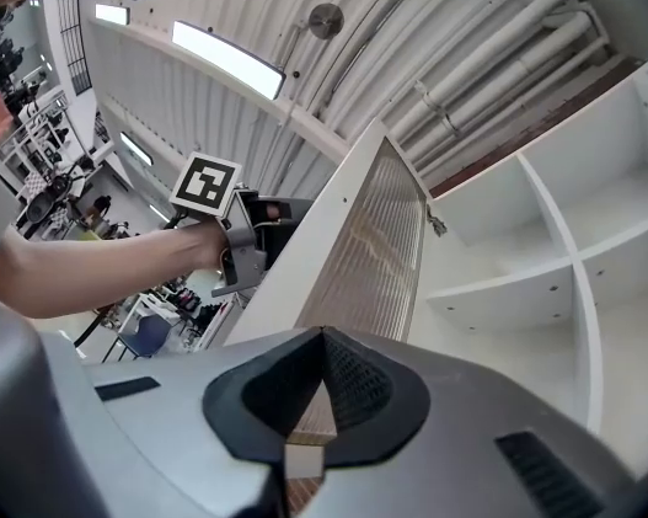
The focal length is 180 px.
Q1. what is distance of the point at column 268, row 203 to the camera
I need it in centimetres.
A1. Maybe 20.5 centimetres.

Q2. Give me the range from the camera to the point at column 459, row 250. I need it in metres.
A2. Maybe 0.514 metres.

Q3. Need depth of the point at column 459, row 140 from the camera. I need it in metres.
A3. Roughly 0.767 metres from the viewpoint.

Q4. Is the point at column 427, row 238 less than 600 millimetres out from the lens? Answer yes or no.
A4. Yes.

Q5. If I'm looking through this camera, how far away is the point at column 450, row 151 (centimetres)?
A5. Looks like 82.9 centimetres.

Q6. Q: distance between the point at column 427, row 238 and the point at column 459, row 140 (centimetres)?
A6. Around 84.7 centimetres, point to point.

